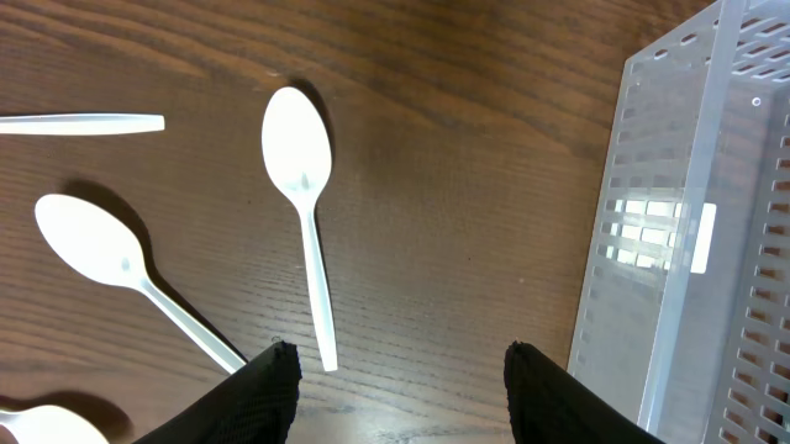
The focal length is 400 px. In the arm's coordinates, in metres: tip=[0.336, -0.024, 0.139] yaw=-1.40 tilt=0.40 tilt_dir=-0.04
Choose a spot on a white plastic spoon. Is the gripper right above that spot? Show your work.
White plastic spoon: pixel (47, 424)
Spot straight below the gripper: (375, 262)
Error right in the image ≈ -0.194 m
Error up in the image ≈ -0.096 m
Image right, in the arm's axes = (cos(yaw), sin(yaw)) = (cos(-1.40), sin(-1.40)) = (0.170, -0.985)
Image up, in the arm's axes = (-sin(yaw), cos(yaw)) = (0.985, 0.170)
Move = error right · image right + error up · image up = -0.194 · (0.170, -0.985) + (-0.096) · (0.985, 0.170) = (-0.128, 0.175) m
Target = tip + move = (0.336, -0.024) + (-0.128, 0.175) = (0.208, 0.151) m
Distance to move = √((-0.128)² + 0.175²) = 0.217 m
Lined up (within 0.02 m)? 0.217 ≥ 0.02, so no
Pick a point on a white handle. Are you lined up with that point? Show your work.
White handle: pixel (103, 123)
Spot straight below the gripper: (375, 262)
Error right in the image ≈ -0.155 m
Error up in the image ≈ 0.080 m
Image right, in the arm's axes = (cos(yaw), sin(yaw)) = (cos(-1.40), sin(-1.40)) = (0.170, -0.985)
Image up, in the arm's axes = (-sin(yaw), cos(yaw)) = (0.985, 0.170)
Move = error right · image right + error up · image up = -0.155 · (0.170, -0.985) + 0.080 · (0.985, 0.170) = (0.052, 0.166) m
Target = tip + move = (0.336, -0.024) + (0.052, 0.166) = (0.388, 0.142) m
Distance to move = √(0.052² + 0.166²) = 0.174 m
Lined up (within 0.02 m)? 0.174 ≥ 0.02, so no
